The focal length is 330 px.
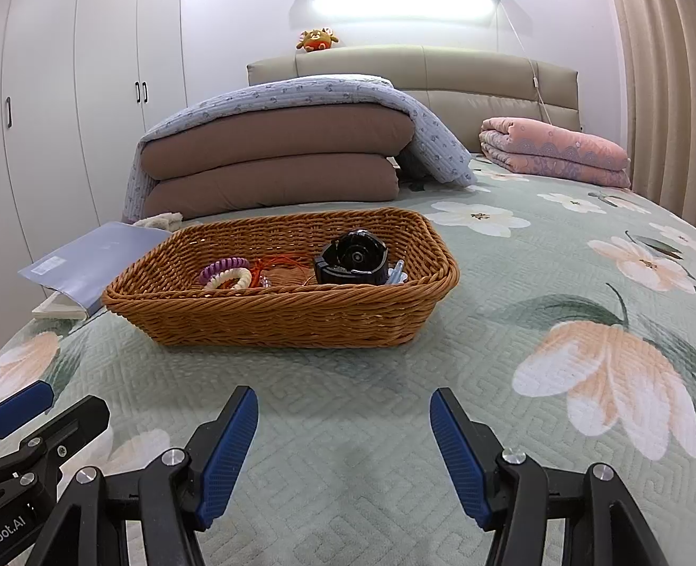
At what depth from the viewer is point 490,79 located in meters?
1.38

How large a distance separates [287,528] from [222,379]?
12.6 centimetres

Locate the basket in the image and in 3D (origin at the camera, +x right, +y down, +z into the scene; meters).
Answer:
[285,321], at (-0.044, 0.027, 0.222)

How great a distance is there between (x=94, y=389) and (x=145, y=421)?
0.08 m

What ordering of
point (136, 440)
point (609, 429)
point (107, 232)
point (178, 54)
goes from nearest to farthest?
point (609, 429)
point (136, 440)
point (107, 232)
point (178, 54)

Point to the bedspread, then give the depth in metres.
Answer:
(507, 369), 0.207 metres

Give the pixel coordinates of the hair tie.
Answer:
[224,267]

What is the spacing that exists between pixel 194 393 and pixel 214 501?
16.4 cm

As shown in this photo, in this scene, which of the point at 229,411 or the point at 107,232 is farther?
the point at 107,232

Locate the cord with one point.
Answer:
[257, 273]

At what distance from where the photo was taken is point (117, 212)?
48.89 inches

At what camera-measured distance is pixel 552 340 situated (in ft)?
0.75

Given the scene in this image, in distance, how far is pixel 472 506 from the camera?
0.214ft

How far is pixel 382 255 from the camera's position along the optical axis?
0.28 meters

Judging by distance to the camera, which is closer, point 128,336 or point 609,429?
point 609,429

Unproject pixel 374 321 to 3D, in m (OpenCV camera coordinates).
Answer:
(0.018, 0.026, 0.218)

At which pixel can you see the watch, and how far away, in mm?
(353,261), 298 mm

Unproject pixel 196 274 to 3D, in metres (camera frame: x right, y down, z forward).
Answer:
(-0.181, -0.012, 0.360)

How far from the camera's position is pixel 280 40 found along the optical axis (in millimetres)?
1532

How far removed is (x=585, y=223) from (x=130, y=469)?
0.76m

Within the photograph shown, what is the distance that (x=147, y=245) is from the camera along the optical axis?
47.7cm

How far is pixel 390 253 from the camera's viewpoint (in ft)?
1.17
